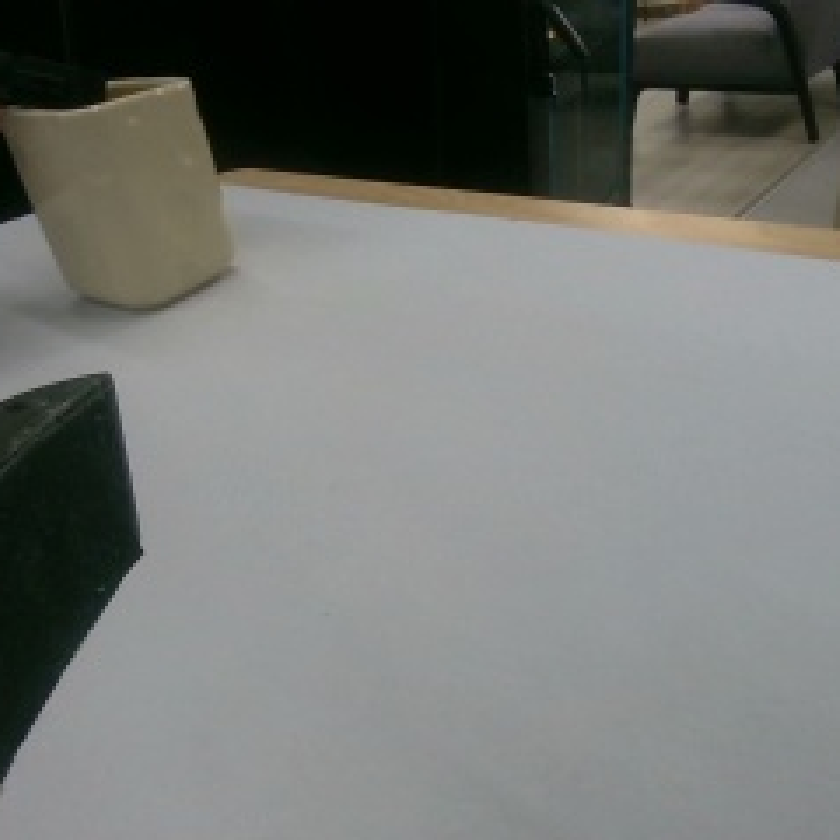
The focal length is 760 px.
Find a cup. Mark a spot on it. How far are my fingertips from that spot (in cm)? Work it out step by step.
Where the fingertips would meet: at (510, 463), depth ≈ 11.2 cm
Cup: at (113, 159), depth ≈ 37.7 cm
Forward = object depth − fingertip depth = 37.7 − 11.2 = 26.5 cm
Right of the fingertips ≈ -17.6 cm
Down from the fingertips ≈ -13.6 cm
Straight-line distance = √(forward² + right² + down²) = √(26.5² + (-17.6)² + (-13.6)²) = 34.6 cm
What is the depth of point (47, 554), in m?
0.072
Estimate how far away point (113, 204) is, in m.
0.386
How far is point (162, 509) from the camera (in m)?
0.272
